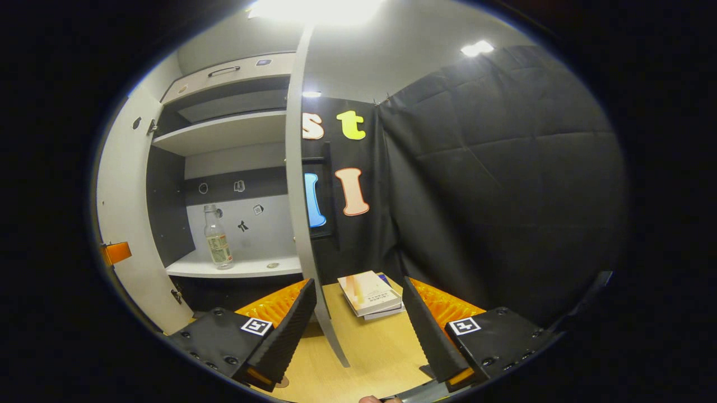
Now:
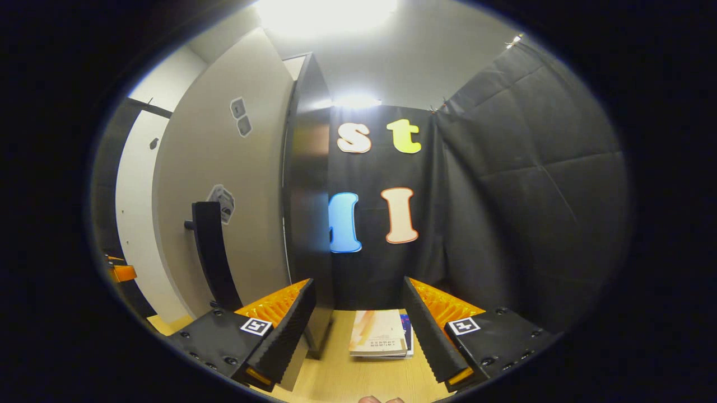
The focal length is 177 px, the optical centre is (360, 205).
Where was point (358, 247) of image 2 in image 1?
[323, 221]
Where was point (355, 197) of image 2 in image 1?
[315, 177]
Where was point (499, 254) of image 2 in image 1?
[441, 212]
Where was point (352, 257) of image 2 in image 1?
[319, 230]
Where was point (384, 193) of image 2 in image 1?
[338, 173]
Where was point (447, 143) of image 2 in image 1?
[387, 131]
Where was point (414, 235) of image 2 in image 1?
[366, 207]
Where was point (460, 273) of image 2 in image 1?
[410, 234]
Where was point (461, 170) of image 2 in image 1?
[400, 152]
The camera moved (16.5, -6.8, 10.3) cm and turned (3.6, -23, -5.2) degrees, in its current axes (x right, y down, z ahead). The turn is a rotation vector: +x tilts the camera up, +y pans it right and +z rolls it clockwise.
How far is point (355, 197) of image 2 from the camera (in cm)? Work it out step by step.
In image 1: (315, 177)
Lens distortion: small
Without the rotation = (315, 177) rotated by (-3.6, 23, 5.2) degrees = (389, 188)
Shift in x = 389 - 355 = 34 px
Pixels from centre = 389 - 360 = 29 px
Depth = (focal length * move right - pixels from centre * move ahead) / shift = (177 * 16.5 - 29 * 10.3) / 34 = (2920.5 - 298.7) / 34 = 2621.8 / 34 = 77.1 cm
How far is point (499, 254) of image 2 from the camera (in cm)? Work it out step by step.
In image 1: (441, 212)
Lens distortion: too large to triangulate
Depth by eye ≈ 47.5 cm
